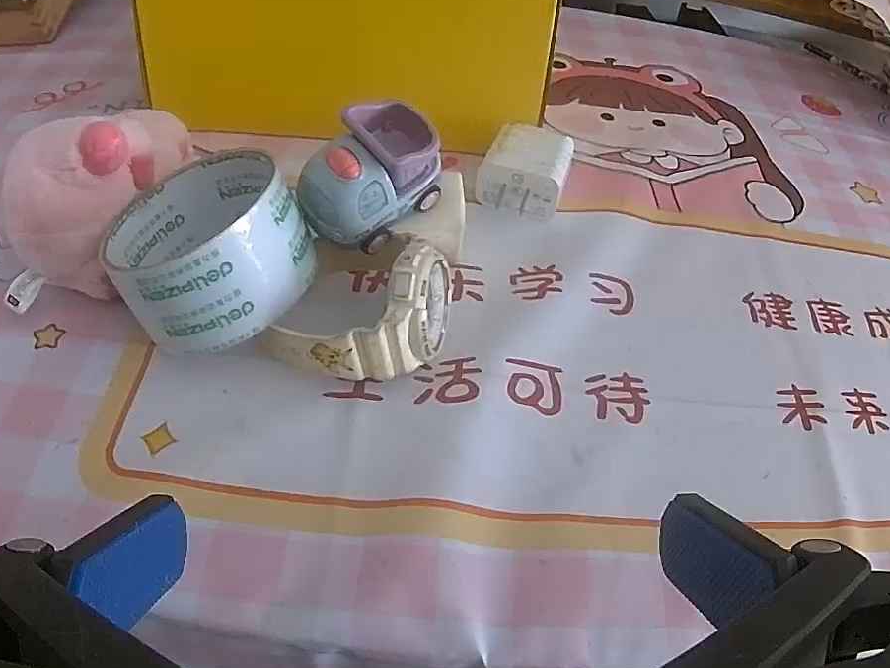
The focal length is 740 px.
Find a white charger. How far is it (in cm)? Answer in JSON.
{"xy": [524, 170], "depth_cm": 36.6}
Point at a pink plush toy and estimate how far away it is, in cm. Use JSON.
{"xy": [72, 196], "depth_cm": 28.2}
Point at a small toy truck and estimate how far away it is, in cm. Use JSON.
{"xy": [368, 176], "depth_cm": 28.0}
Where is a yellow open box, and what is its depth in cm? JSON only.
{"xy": [347, 36], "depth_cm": 37.5}
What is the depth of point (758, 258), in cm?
37.0
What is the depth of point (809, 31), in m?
0.63
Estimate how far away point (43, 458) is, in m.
0.26
